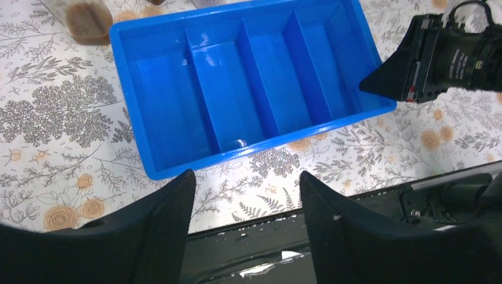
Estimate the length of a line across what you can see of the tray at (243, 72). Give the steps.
True size ≈ 35.3 cm
Opposite edges: (126, 104), (372, 37)
Size in pixels = √((372 − 126)² + (104 − 37)²) = 255 px
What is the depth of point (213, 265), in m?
0.362
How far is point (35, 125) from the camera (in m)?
0.347
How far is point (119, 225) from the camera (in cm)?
7.3
